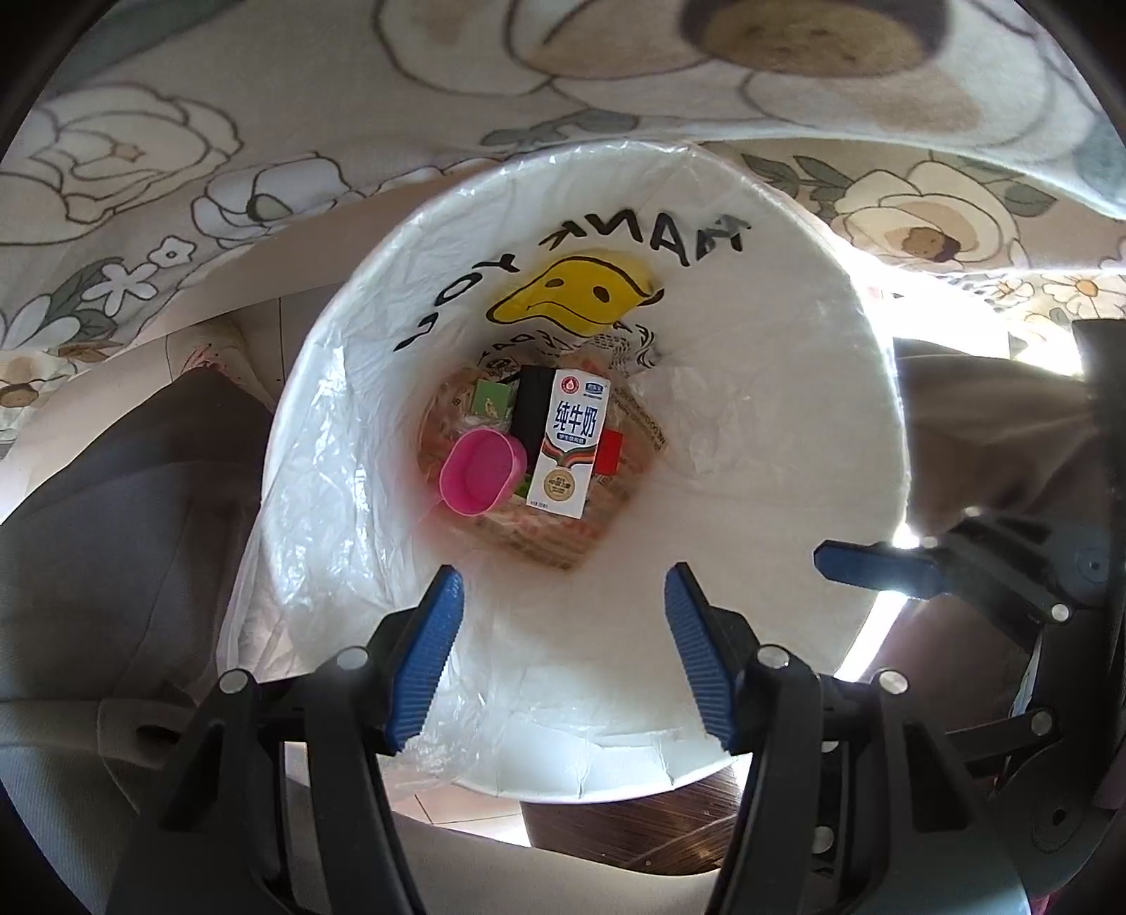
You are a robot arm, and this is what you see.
1. Which of these two is further from the camera: the white milk carton, the round white trash bin?
The white milk carton.
2. To pick up the pink plastic cup, how wide is it across?
5.7 centimetres.
